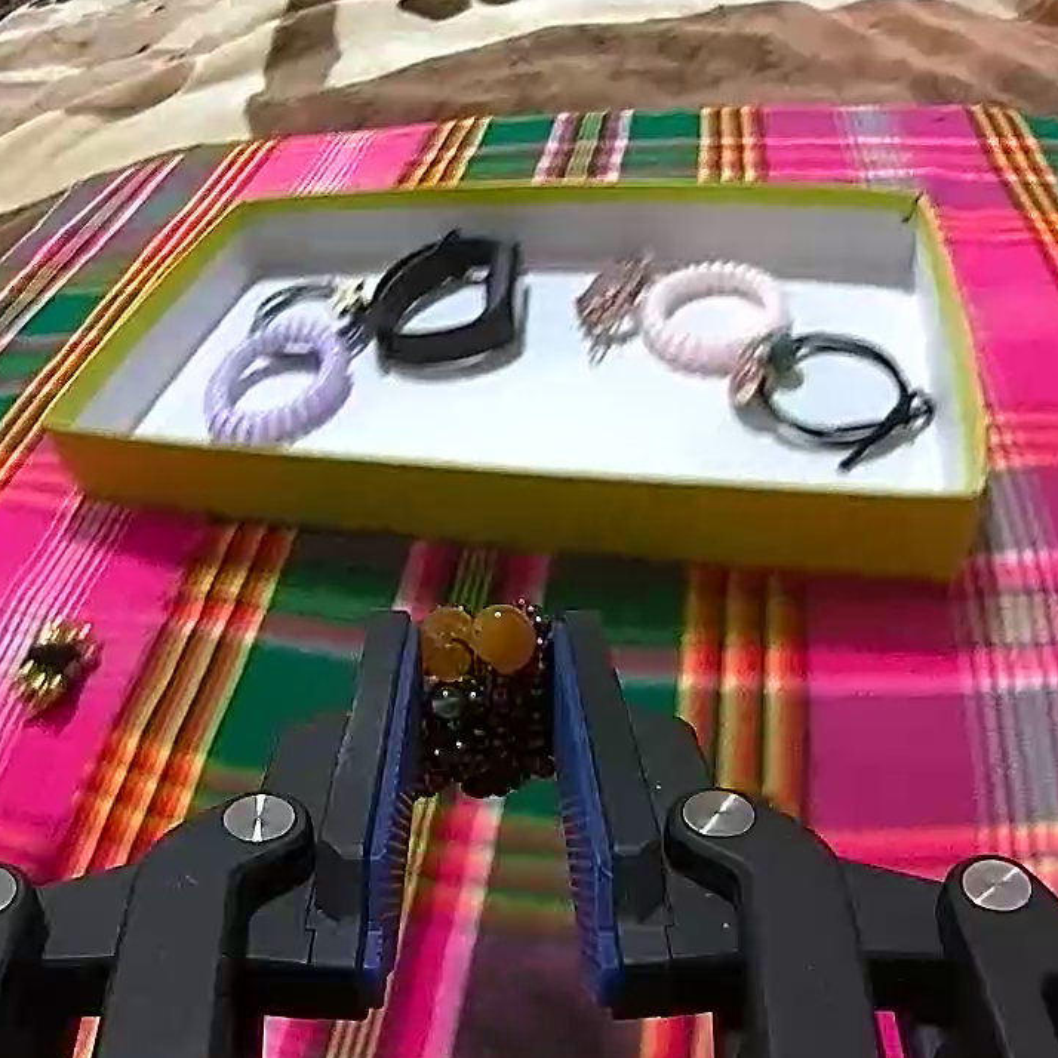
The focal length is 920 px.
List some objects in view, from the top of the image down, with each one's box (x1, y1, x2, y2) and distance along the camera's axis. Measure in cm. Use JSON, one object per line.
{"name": "yellow white box", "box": [46, 182, 987, 581], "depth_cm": 27.5}
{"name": "black wristband", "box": [362, 230, 523, 369], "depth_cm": 34.5}
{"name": "pink coiled hair tie", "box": [640, 262, 791, 378], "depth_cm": 28.6}
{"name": "purple coiled hair tie", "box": [204, 313, 351, 446], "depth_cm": 32.9}
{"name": "black hair tie", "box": [732, 332, 936, 471], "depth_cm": 27.7}
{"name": "gold hair clip", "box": [12, 619, 101, 717], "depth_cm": 23.5}

